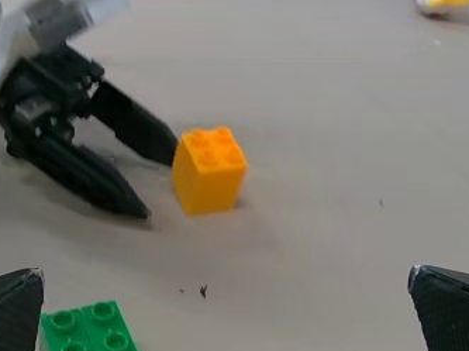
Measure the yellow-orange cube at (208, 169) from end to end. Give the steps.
Real span ≈ 4.6 cm
Edges: (203, 130), (215, 210)
Apparent span = sqrt((215 - 203)^2 + (210 - 130)^2) = 81 px
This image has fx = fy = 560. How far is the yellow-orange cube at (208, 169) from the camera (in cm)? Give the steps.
Depth = focal length * real span / apparent span = 560 * 4.6 / 81 = 31.8 cm
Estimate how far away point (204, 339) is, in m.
0.251
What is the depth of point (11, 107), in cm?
30.0
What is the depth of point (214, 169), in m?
0.304
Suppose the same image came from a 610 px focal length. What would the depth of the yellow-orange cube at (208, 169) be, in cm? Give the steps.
Depth = focal length * real span / apparent span = 610 * 4.6 / 81 = 34.6 cm
